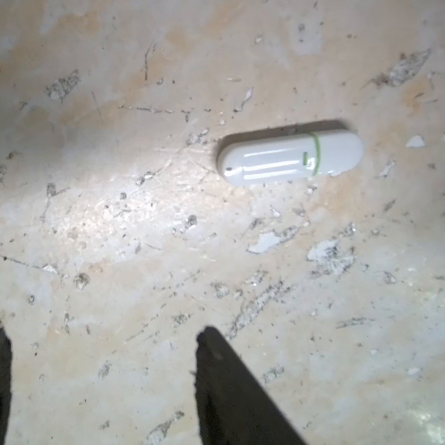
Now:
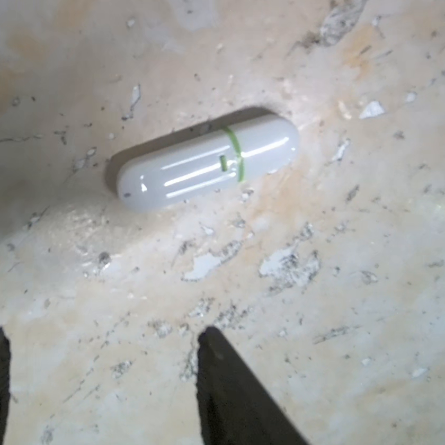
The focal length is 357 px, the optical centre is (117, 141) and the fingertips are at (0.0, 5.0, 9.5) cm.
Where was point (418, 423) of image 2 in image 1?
[405, 418]
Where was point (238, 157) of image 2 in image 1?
[317, 156]
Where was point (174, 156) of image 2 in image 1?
[267, 147]
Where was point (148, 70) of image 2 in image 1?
[261, 77]
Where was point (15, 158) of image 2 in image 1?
[147, 124]
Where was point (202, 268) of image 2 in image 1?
[264, 244]
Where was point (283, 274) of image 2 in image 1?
[325, 261]
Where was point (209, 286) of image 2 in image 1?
[266, 261]
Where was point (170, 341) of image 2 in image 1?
[225, 302]
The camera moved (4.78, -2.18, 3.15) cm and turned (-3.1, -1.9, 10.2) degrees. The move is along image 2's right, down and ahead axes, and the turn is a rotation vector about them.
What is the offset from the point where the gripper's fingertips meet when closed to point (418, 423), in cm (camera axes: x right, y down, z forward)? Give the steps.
Same point in image 1: (405, 418)
Lens distortion: small
Without the rotation = (405, 418) rotated by (3.1, 1.9, -10.2) degrees = (457, 341)
Parallax in y = 341 - 423 = -82 px
Pixels from centre = 341 - 141 = 200 px
Depth = (focal length * move down - pixels from centre * move ahead) / parallax = (357 * (-2.18) - 200 * 3.15) / (-82) = (-778.26 - 630) / (-82) = -1408.26 / (-82) = 17.2 cm
Right of the camera ≈ 14.7 cm
Down from the camera ≈ 12.8 cm
From the fingertips = (right, down, depth) - fingertips = (14.7, 12.8, 17.2) - (0.0, 5.0, 9.5) = (14.7, 7.8, 7.7) cm
Is that point where the fingertips would close? no
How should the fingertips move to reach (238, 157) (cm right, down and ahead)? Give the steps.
Same point in image 1: (317, 156)
Lens distortion: small
Without the rotation = (317, 156) rotated by (3.1, 1.9, -10.2) degrees = (331, 99)
Parallax in x = 331 - 238 = 93 px
Pixels from centre = 331 - 117 = 214 px
Depth = (focal length * move right - pixels from centre * move ahead) / parallax = (357 * 4.78 - 214 * 3.15) / 93 = (1706.46 - 674.1) / 93 = 1032.36 / 93 = 11.1 cm
Right of the camera = (x - centre x) * depth / focal length = (238 - 117) * 11.1 / 357 = 3.8 cm
Down from the camera = (y - centre y) * depth / focal length = (157 - 141) * 11.1 / 357 = 0.5 cm
From the fingertips = (right, down, depth) - fingertips = (3.8, 0.5, 11.1) - (0.0, 5.0, 9.5) = (3.8, -4.5, 1.6) cm
Is that point where the fingertips would close? no
